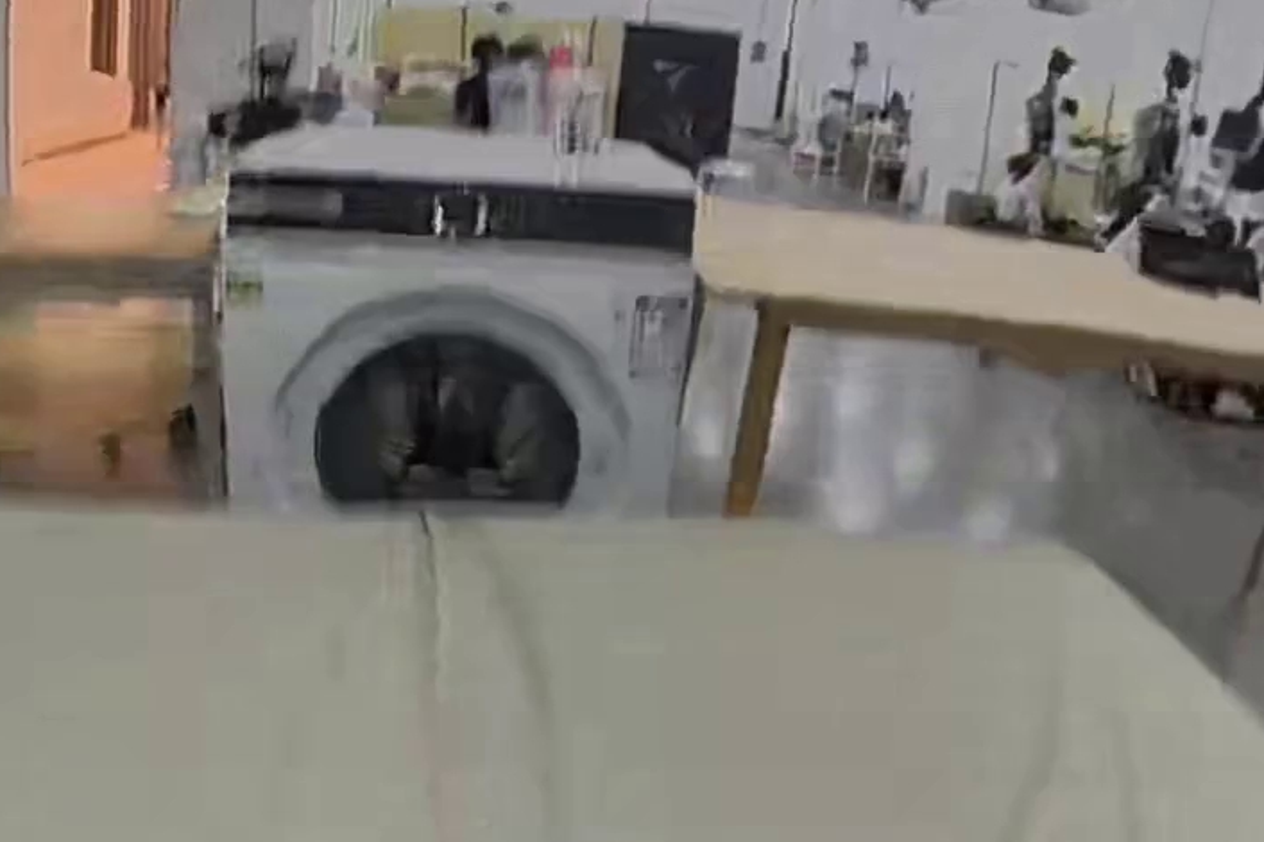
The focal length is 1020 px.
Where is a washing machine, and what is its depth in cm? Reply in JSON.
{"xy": [457, 314], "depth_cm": 121.5}
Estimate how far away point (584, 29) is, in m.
7.12
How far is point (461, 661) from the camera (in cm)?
68.2
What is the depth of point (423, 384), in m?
1.30
